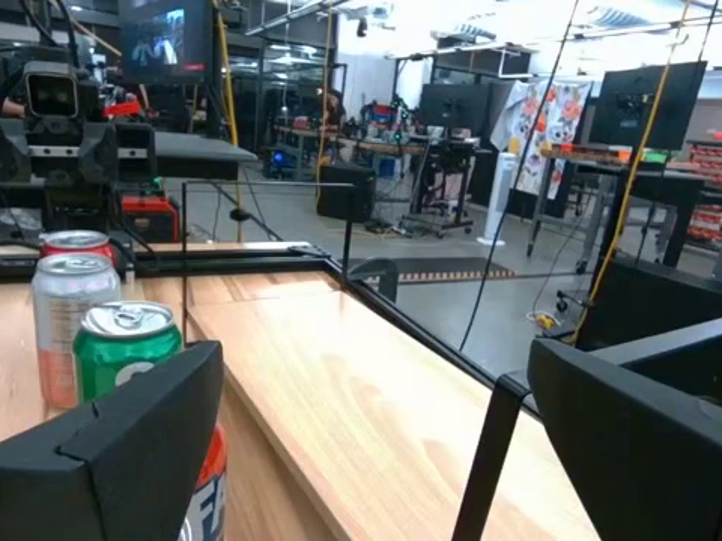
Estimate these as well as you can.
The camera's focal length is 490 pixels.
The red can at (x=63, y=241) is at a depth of seventeen inches.
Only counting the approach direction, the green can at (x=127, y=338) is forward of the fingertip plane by six inches.
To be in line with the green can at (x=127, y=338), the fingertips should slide five inches to the left.
